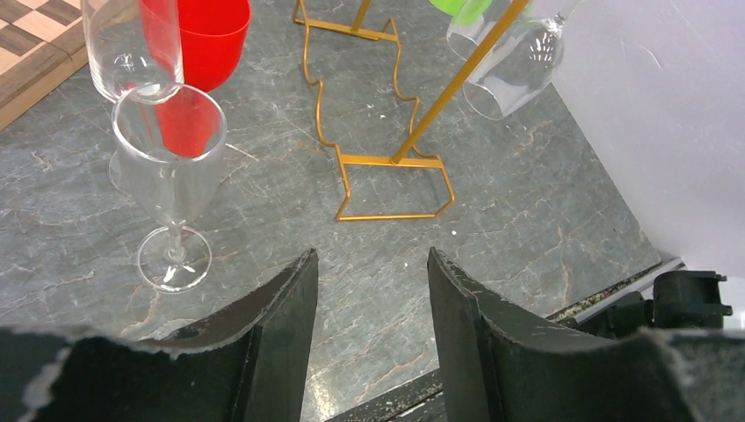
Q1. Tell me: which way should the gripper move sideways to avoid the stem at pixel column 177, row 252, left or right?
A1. right

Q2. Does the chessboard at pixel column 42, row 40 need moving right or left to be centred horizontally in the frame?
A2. right

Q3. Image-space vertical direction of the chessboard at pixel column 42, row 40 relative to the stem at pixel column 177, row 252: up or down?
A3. up

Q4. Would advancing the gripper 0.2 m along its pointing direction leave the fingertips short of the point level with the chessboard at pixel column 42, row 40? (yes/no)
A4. yes

